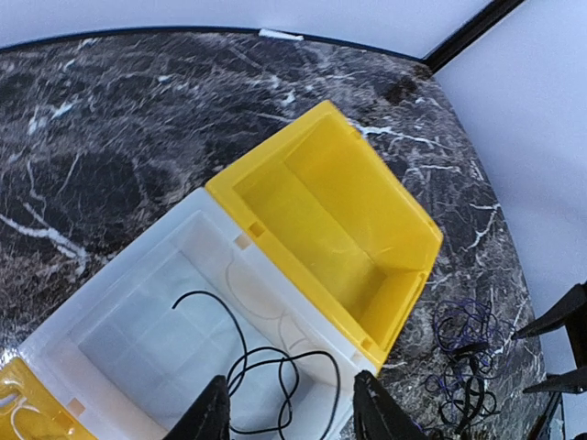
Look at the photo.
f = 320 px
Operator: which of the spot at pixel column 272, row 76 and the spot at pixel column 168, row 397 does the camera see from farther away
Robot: The spot at pixel column 272, row 76, it's more distant.
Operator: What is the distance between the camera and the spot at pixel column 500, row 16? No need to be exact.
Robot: It's roughly 16 in from the lens.
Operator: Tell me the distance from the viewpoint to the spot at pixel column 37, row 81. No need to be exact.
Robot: Around 8 in.
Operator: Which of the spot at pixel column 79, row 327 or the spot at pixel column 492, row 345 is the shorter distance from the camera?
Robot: The spot at pixel column 79, row 327 is nearer.
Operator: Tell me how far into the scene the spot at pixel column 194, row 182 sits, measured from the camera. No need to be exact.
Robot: Looks like 9 in.
